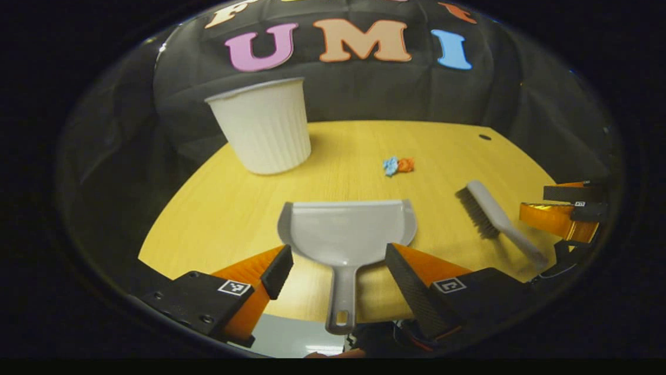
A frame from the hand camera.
Where along the depth axis is point column 258, row 293, counting from the camera? Answer: 82 millimetres
Work out how far point column 275, row 265 is from the camera's viewpoint. Answer: 112 millimetres
Of the two, point column 247, row 291 and point column 407, row 257, which one is farther back? Answer: point column 407, row 257
Guess how far point column 245, row 290 is from the lens. Answer: 70 millimetres
i need the depth for point column 416, row 259 Answer: 108 millimetres
Estimate the real-world distance between point column 258, row 293 and point column 275, row 265. Answer: 31 millimetres
Tell me the distance between the camera and point column 434, row 265. Answer: 96 millimetres
